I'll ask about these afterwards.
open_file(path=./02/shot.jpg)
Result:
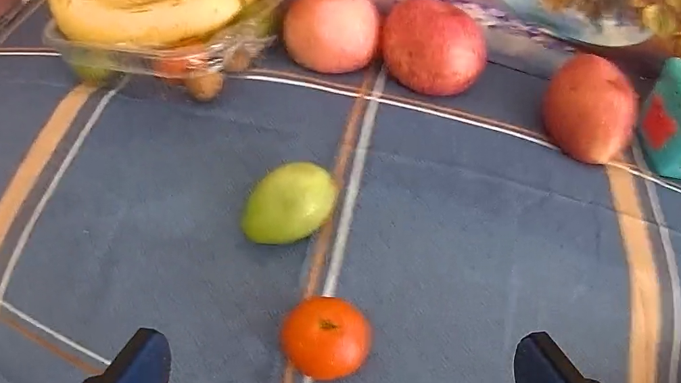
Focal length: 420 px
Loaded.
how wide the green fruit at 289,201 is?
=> 1.9 inches
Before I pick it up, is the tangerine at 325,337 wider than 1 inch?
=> yes
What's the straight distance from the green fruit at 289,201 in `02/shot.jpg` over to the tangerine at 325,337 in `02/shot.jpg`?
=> 2.9 inches
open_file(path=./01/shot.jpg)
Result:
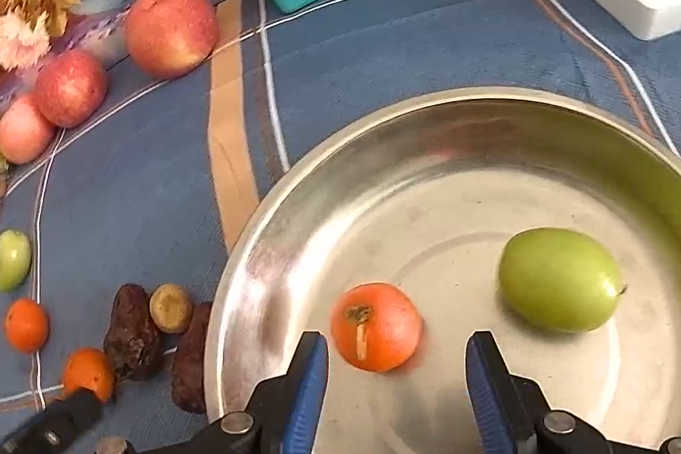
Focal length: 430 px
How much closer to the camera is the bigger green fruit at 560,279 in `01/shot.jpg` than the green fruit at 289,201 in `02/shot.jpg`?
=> 2.3 inches
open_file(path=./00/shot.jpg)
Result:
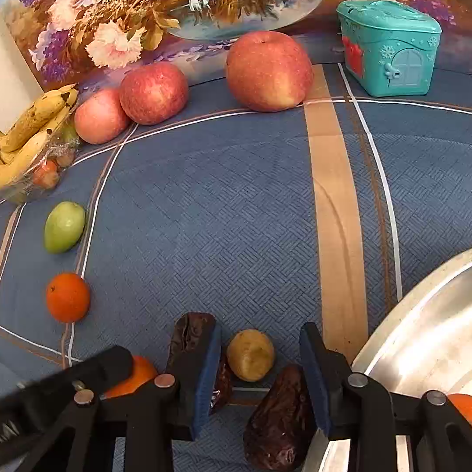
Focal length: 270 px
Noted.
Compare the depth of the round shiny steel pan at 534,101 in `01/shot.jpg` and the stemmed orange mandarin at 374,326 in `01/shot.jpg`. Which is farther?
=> the round shiny steel pan
